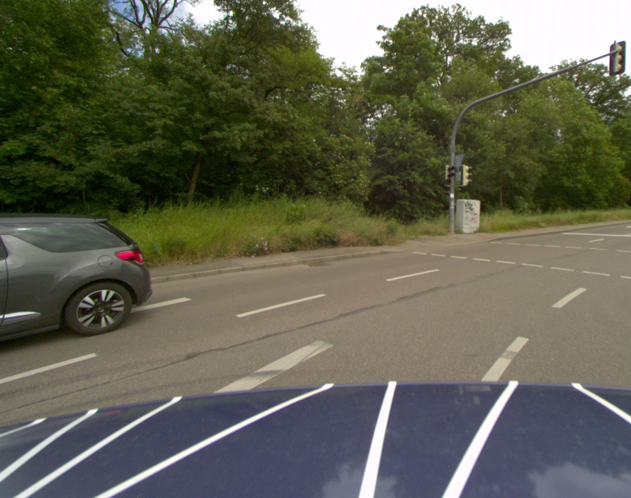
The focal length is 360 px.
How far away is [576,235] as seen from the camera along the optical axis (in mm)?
14735

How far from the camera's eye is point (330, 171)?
48.8ft

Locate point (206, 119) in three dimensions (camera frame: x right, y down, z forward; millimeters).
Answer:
(-3408, -4283, 12374)

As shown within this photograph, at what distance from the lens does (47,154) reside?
1067 centimetres

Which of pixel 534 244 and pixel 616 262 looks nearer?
pixel 616 262

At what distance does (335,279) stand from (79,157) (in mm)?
8566

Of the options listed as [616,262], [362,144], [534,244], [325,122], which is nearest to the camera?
[616,262]

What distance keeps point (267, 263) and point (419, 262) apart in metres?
4.02

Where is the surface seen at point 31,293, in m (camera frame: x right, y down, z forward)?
(-2.87, 0.42, 4.61)

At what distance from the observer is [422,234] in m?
15.6

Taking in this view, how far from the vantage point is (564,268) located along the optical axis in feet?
25.5

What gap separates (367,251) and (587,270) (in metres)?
6.21

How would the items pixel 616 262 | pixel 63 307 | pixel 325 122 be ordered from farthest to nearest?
pixel 325 122 → pixel 616 262 → pixel 63 307

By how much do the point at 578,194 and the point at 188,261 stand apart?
34.6 meters

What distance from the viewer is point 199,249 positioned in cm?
959

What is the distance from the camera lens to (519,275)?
727 centimetres

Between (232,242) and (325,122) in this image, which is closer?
(232,242)

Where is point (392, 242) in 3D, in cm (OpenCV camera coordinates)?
(298, -23, 1333)

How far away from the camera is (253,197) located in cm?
1427

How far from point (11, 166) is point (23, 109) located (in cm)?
200

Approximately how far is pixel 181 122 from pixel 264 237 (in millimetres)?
4807

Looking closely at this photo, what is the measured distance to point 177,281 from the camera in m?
8.31

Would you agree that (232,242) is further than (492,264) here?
Yes
